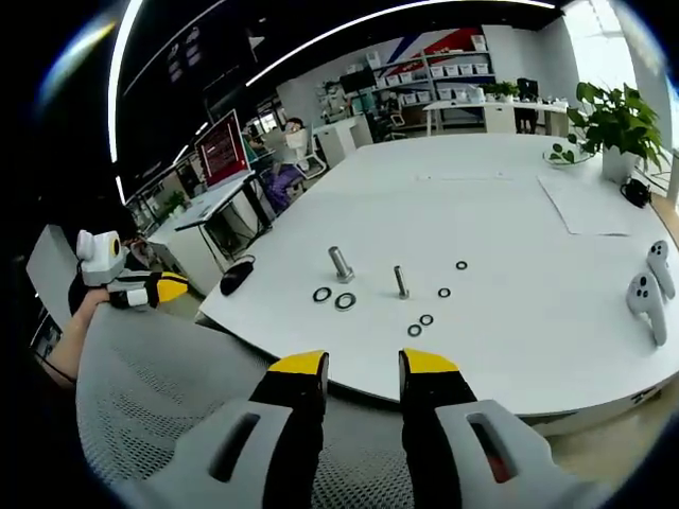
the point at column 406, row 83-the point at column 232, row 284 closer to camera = point at column 232, row 284
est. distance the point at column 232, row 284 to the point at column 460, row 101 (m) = 3.46
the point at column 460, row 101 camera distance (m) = 2.38
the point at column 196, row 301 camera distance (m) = 2.09
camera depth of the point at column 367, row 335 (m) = 0.30
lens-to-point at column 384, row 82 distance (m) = 4.47
